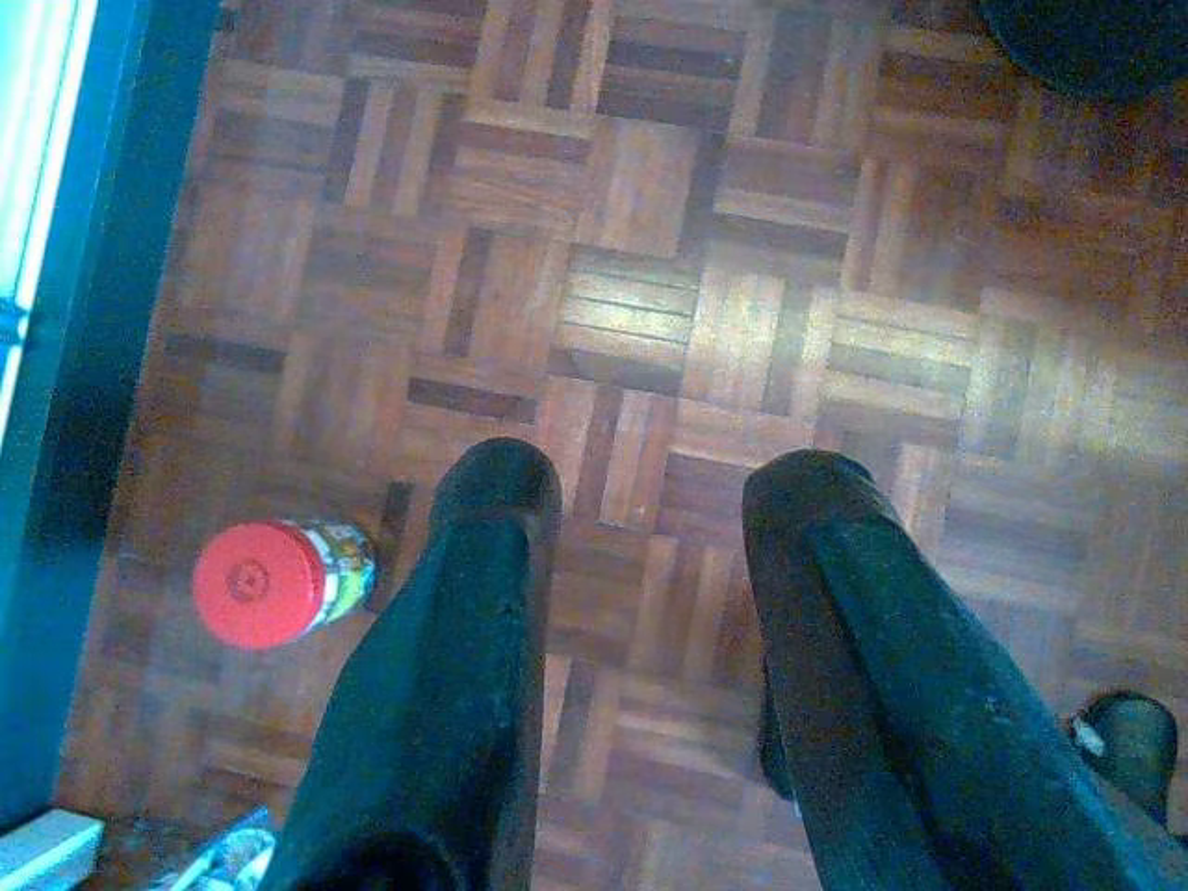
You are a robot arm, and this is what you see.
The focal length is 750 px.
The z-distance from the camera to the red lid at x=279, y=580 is 57.3 cm.
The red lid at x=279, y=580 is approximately 9.3 cm in width.
